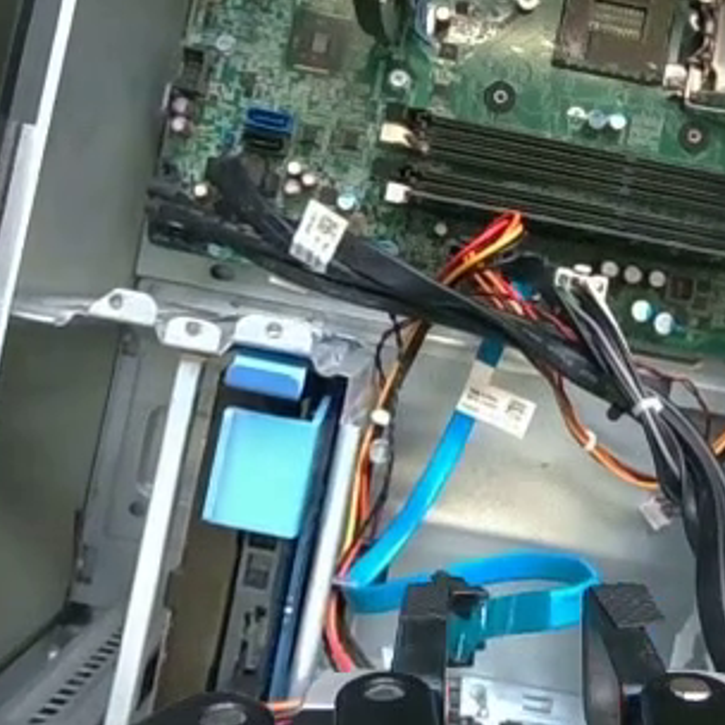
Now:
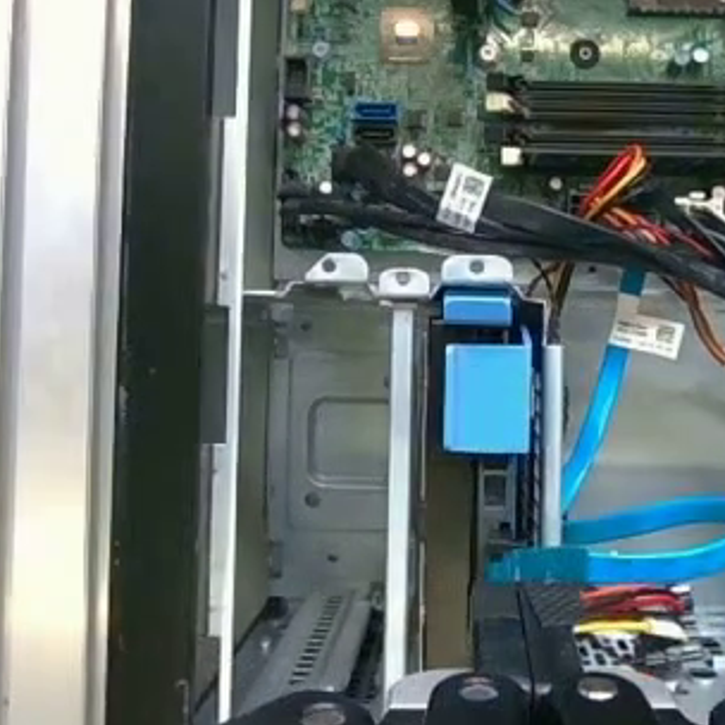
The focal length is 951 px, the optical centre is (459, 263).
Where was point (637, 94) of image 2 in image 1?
[545, 150]
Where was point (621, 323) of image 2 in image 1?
[472, 390]
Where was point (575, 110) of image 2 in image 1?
[477, 156]
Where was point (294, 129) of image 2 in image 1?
[179, 123]
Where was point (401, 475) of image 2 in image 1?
[158, 535]
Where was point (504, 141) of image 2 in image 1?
[393, 176]
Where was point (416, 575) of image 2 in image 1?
[156, 645]
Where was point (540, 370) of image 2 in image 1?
[330, 452]
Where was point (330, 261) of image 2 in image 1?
[119, 296]
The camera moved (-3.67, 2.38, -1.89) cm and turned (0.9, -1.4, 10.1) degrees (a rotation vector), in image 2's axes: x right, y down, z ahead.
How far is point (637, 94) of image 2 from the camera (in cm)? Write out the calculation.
In image 1: (545, 150)
Lens distortion: small
With the camera's turn undone = (545, 150) rotated by (-0.9, 1.4, -10.1) degrees = (548, 149)
Parallax in x = 548 − 637 = -89 px
Pixels from centre = 548 − 459 = 89 px
Depth = (focal length × move right − pixels from centre × move ahead) ÷ parallax = (951 × (-3.67) − 89 × (-1.89)) ÷ (-89) = (-3490.17 − (-168.21)) ÷ (-89) = -3321.96 ÷ (-89) = 37.3 cm
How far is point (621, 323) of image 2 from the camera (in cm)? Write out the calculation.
In image 1: (472, 390)
Lens distortion: small
With the camera's turn undone = (472, 390) rotated by (-0.9, 1.4, -10.1) degrees = (519, 399)
Parallax in x = 519 − 621 = -102 px
Pixels from centre = 519 − 459 = 60 px
Depth = (focal length × move right − pixels from centre × move ahead) ÷ parallax = (951 × (-3.67) − 60 × (-1.89)) ÷ (-102) = (-3490.17 − (-113.4)) ÷ (-102) = -3376.77 ÷ (-102) = 33.1 cm
